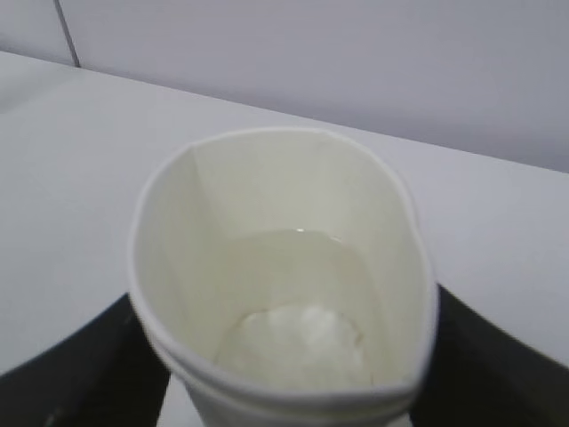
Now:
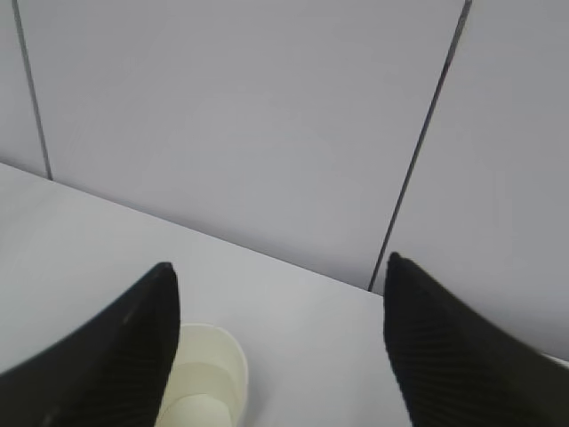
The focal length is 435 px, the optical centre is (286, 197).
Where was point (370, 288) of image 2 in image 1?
out of view
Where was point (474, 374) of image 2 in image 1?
on the gripper
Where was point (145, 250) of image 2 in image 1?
[190, 133]
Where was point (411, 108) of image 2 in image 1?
out of view
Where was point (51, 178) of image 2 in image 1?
[77, 64]
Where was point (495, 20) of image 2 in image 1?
out of view
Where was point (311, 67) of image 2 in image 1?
out of view
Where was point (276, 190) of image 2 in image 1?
out of view
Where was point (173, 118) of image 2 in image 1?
out of view
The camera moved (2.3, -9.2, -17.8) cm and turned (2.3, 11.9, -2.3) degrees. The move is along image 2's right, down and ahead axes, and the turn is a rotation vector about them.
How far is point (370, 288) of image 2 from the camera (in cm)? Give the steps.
In image 1: out of view, so can't triangulate
Depth by eye ≈ 45.7 cm
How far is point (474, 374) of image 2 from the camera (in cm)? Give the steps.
In image 1: it moves with the camera, so can't triangulate
Depth by eye ≈ 7.5 cm
